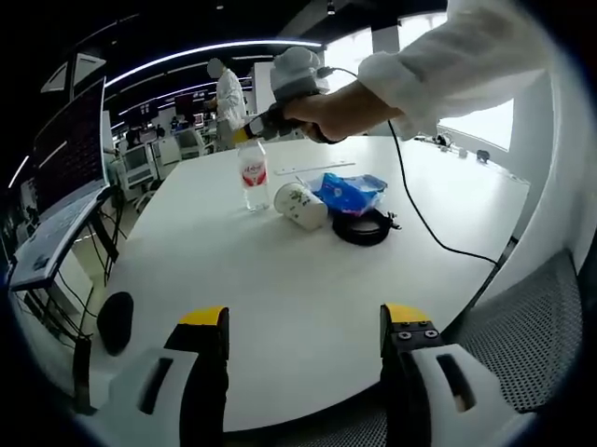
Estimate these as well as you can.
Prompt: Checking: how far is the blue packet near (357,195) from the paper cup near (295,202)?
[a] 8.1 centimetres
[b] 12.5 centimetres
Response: [b]

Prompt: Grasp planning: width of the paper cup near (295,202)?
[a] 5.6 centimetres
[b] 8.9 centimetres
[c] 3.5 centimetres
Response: [a]

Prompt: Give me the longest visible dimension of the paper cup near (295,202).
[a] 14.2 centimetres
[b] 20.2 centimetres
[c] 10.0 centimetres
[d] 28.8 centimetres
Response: [c]

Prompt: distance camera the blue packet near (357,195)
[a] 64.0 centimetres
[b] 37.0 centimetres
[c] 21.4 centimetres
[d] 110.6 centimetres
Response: [b]

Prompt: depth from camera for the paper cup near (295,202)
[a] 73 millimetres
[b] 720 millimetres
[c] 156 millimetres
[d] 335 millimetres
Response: [d]

